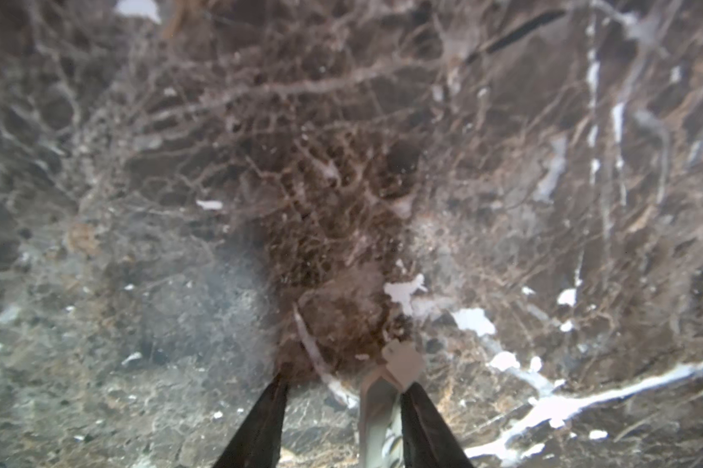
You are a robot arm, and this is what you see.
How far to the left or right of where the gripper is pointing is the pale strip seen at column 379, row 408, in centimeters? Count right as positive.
1.3

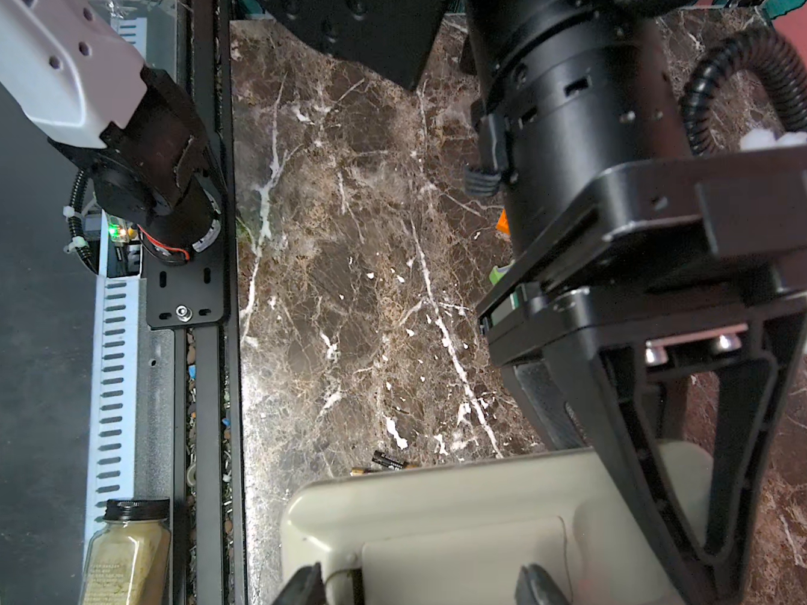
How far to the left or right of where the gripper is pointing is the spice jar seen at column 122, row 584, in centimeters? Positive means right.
-20.9

